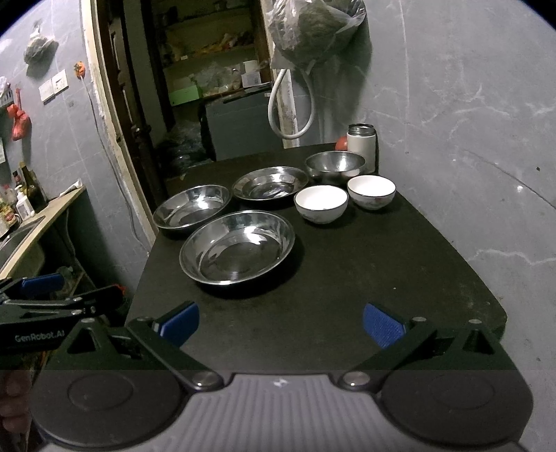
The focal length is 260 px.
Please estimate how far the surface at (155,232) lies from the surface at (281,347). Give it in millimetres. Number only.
1109

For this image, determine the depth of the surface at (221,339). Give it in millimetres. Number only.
260

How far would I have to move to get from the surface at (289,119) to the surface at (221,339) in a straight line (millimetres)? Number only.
898

